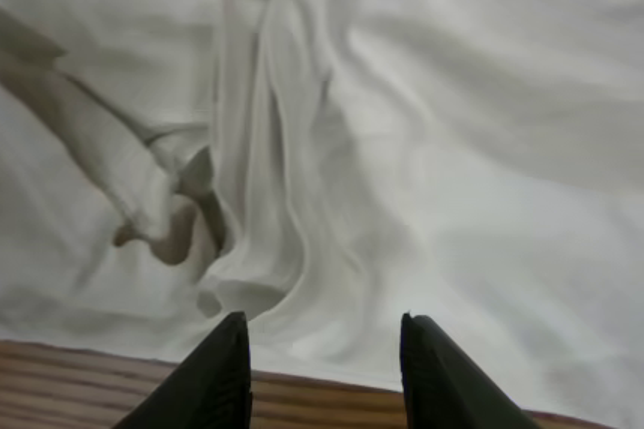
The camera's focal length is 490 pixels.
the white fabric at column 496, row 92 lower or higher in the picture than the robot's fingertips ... Higher
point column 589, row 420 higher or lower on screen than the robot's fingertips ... Lower
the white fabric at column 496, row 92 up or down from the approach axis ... Up
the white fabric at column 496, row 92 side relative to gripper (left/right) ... Right
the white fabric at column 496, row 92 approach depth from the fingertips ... 7.3 centimeters
